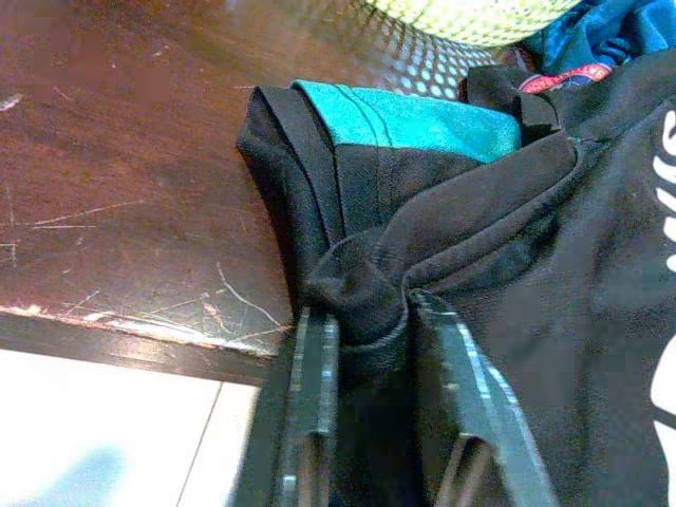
Operator: Farther one, the black shirt near x=508, y=263 or the spot at pixel x=199, y=69?
Robot: The spot at pixel x=199, y=69
Operator: Between the spot at pixel x=449, y=313 and the spot at pixel x=587, y=77, how much farther out is the latter?
Robot: ~19.9 centimeters
Operator: Next, the distance between the black shirt near x=508, y=263 and the spot at pixel x=449, y=313.
Robot: ~4.7 centimeters
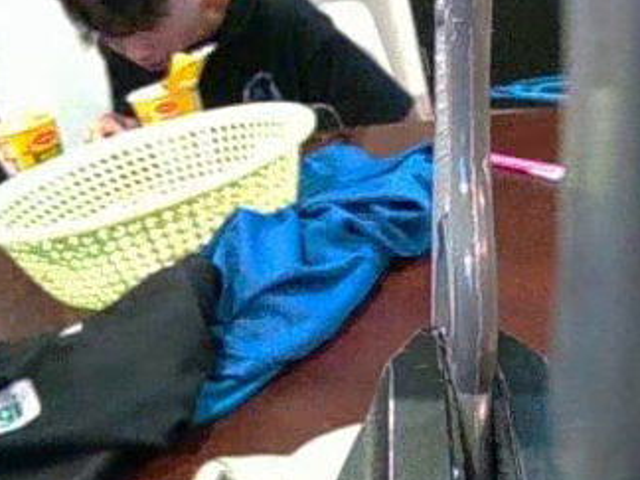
Operator: Farther one, the person near x=182, y=6 or the spot at pixel x=340, y=188?
Robot: The person near x=182, y=6
Operator: Between the spot at pixel x=277, y=180 and the spot at pixel x=277, y=12, how much farther out is the latter?
Robot: ~58.1 centimeters
Operator: Next, the distance between the person near x=182, y=6 and the spot at pixel x=277, y=180.
Robot: ~60.7 centimeters
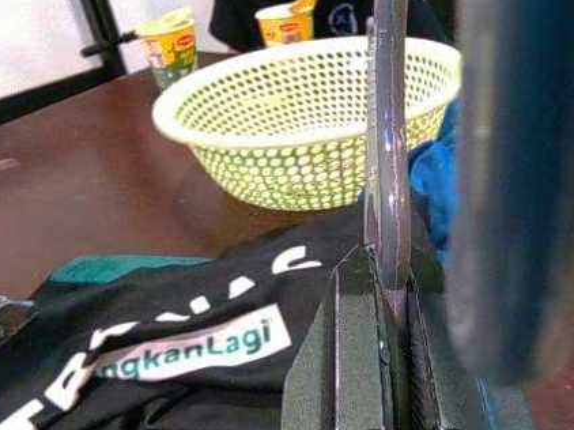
Operator: Farther one, the spot at pixel x=12, y=391 or the spot at pixel x=323, y=408?
Robot: The spot at pixel x=12, y=391
Operator: Next, the distance between the spot at pixel x=78, y=242 and the spot at pixel x=157, y=108.
Robot: ~14.5 centimeters
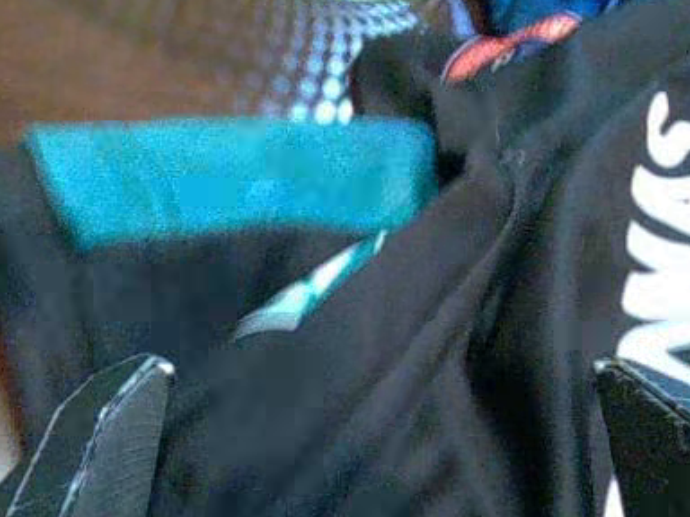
Operator: Farther one, the spot at pixel x=534, y=230 or the spot at pixel x=11, y=223?
Robot: The spot at pixel x=534, y=230
Operator: Next, the distance between the black fabric near x=468, y=456 and the spot at pixel x=168, y=514.
Robot: ~6.0 centimeters
